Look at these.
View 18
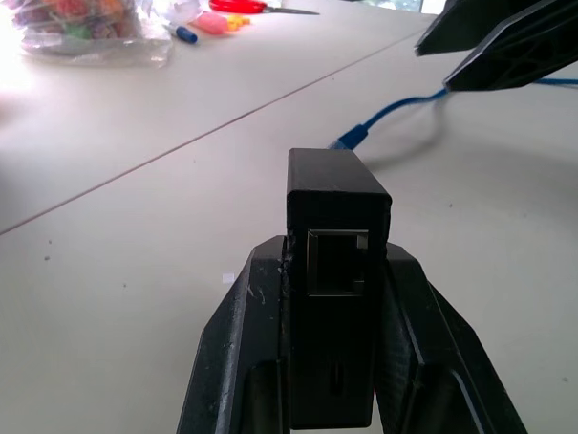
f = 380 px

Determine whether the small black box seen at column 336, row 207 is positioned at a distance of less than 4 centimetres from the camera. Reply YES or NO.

NO

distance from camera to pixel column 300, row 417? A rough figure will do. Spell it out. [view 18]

eight centimetres

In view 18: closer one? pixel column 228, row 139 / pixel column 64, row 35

pixel column 228, row 139

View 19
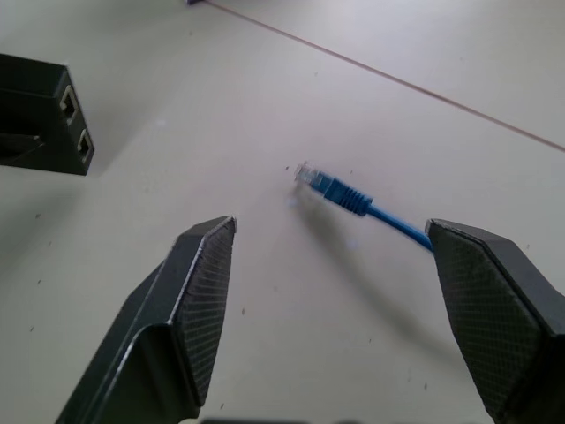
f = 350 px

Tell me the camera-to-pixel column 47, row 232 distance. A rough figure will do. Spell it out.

eighteen centimetres

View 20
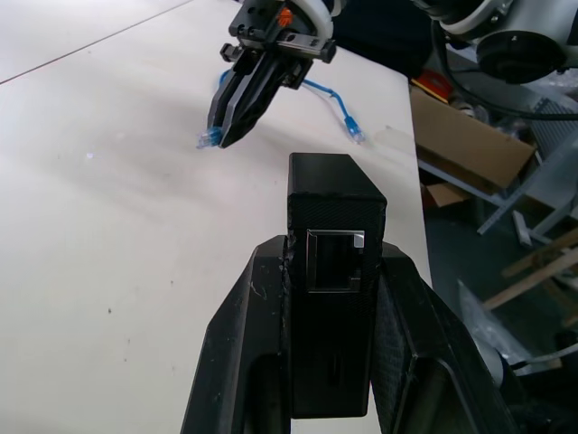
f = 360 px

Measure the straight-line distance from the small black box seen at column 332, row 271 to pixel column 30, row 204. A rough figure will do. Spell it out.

twenty-three centimetres

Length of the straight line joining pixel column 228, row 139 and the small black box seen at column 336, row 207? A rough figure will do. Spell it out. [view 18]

nineteen centimetres

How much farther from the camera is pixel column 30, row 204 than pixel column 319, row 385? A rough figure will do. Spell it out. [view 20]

fourteen centimetres

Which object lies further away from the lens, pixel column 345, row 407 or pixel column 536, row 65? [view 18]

pixel column 536, row 65

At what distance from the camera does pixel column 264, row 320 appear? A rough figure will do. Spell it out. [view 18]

six centimetres

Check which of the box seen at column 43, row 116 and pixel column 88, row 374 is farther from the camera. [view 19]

the box seen at column 43, row 116

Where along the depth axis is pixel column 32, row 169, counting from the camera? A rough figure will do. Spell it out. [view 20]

twenty-four centimetres

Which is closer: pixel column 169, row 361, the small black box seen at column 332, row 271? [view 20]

the small black box seen at column 332, row 271

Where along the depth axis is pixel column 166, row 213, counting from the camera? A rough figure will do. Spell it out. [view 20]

twenty-five centimetres

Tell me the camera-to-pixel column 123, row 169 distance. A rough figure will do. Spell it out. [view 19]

nineteen centimetres

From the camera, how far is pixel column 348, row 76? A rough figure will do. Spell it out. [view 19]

twenty-three centimetres

